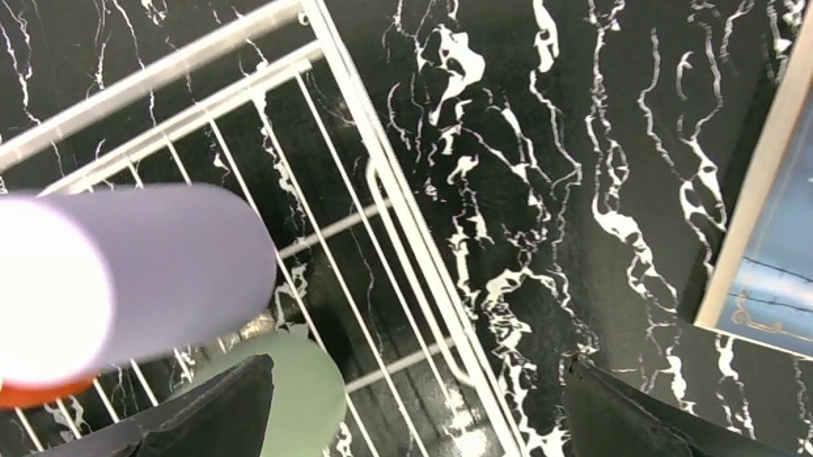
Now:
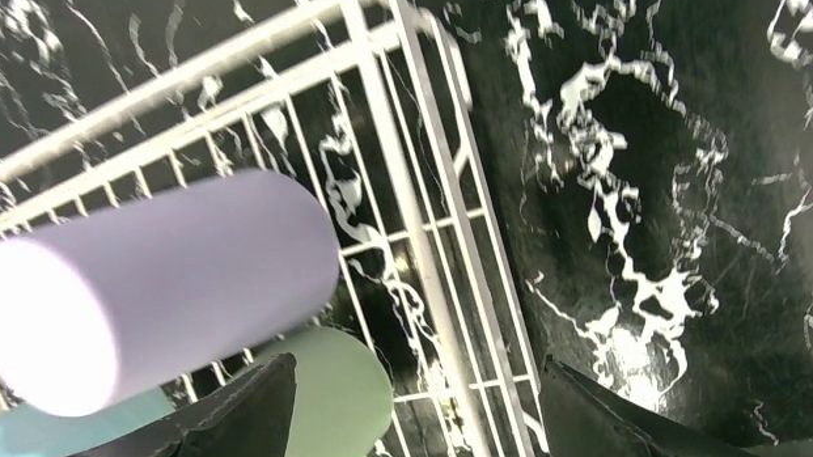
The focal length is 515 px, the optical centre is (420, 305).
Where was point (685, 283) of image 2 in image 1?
[563, 438]
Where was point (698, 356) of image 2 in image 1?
out of view
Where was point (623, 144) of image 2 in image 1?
[529, 330]
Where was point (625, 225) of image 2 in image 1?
[524, 391]
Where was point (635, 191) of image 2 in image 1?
[534, 367]
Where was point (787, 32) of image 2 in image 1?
[638, 275]
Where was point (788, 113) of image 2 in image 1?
[637, 328]
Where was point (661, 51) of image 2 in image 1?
[560, 271]
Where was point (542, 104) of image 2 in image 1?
[472, 291]
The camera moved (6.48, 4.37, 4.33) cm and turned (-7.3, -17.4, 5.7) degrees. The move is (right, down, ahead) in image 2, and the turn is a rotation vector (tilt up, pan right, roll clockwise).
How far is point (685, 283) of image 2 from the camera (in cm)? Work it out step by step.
Same point in image 1: (563, 438)
Lens distortion: small
Without the rotation = (563, 438) rotated by (7.3, 17.4, -5.7) degrees = (759, 359)
Parallax in y = 359 - 283 = 76 px
Pixels from centre = 359 - 305 = 54 px
Depth = (focal length · move down - pixels from centre · move ahead) / parallax = (515 · 4.37 - 54 · 4.33) / 76 = (2250.55 - 233.82) / 76 = 2016.73 / 76 = 26.5 cm
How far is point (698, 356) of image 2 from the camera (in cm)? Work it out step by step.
Same point in image 1: out of view, so can't triangulate
Estimated depth ≈ 26.9 cm
